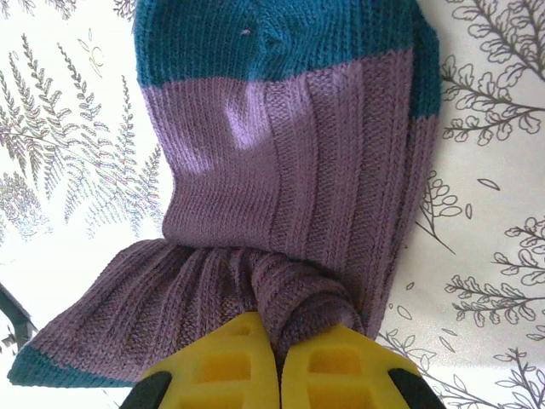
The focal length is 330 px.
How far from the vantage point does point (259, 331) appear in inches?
3.13

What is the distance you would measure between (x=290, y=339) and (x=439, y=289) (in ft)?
0.154

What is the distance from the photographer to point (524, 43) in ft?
0.219

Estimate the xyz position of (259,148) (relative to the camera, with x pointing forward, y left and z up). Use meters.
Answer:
(0.096, 0.005, 0.016)

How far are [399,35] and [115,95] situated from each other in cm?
11.5

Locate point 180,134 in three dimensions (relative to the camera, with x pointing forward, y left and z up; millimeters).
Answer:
(104, 29, 22)

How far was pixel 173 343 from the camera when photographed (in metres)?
0.090

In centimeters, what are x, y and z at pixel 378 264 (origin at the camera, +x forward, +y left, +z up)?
(9.0, -2.8, -1.6)

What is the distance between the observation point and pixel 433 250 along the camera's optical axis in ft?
0.294

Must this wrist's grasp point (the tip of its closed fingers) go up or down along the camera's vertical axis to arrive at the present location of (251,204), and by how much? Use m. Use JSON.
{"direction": "up", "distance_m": 0.036}

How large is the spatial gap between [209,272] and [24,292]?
26.7 centimetres

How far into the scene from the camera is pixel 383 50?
70 mm

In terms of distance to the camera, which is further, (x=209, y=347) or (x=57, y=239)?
(x=57, y=239)

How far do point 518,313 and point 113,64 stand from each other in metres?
0.158

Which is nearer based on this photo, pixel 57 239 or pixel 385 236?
pixel 385 236

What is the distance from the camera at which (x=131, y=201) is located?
15.4 centimetres

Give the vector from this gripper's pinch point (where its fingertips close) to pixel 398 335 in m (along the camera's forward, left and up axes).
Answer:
(0.010, -0.037, -0.005)

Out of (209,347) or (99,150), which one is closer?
(209,347)

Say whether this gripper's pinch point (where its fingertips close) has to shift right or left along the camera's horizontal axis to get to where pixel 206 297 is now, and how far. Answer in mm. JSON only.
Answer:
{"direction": "left", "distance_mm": 20}

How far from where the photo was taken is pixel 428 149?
7.9 centimetres

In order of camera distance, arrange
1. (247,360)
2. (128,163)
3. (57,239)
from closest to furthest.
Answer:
(247,360) < (128,163) < (57,239)

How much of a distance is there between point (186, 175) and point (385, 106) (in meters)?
0.068

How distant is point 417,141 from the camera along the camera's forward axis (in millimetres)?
79

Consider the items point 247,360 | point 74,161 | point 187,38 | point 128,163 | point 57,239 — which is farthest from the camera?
point 57,239

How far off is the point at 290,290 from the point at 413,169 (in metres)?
0.042

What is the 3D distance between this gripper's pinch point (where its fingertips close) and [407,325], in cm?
4.0

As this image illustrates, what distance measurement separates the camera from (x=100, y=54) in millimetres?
133
